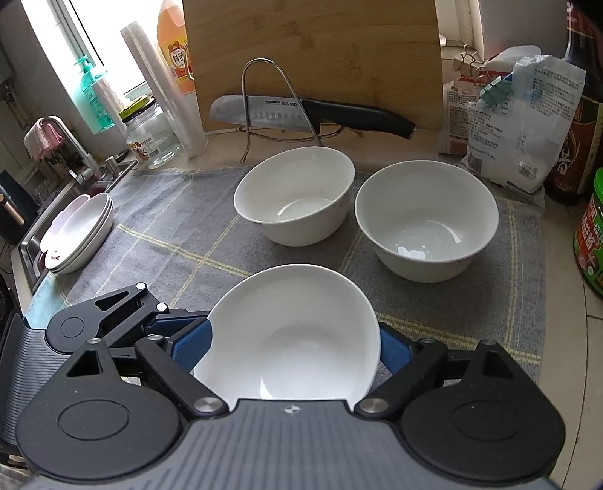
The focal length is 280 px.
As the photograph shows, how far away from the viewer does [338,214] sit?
229mm

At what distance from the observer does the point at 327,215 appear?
0.216 meters

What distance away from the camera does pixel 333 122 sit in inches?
11.33

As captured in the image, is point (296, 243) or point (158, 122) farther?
point (158, 122)

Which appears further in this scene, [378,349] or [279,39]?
[279,39]

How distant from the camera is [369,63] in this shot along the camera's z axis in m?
0.236

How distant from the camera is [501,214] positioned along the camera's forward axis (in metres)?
0.211

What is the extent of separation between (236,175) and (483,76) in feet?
1.151

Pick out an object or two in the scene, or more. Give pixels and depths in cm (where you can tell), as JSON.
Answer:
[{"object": "leaning wooden cutting board", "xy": [312, 57], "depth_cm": 26.1}, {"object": "knife", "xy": [297, 114], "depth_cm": 30.4}, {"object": "sink", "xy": [37, 241]}, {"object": "grey checked mat", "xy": [188, 234], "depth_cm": 33.5}]

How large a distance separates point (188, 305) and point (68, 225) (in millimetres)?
414

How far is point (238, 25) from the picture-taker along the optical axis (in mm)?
272

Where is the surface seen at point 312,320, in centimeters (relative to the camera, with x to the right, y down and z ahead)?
(1.3, 3.6, 15.6)

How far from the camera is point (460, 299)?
0.603 feet

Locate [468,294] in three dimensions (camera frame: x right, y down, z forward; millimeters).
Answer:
(138, 29, 183)

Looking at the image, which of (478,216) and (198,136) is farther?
(198,136)

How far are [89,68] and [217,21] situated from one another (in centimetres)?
68.6

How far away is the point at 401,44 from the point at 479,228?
198 mm

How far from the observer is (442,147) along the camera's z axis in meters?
0.283
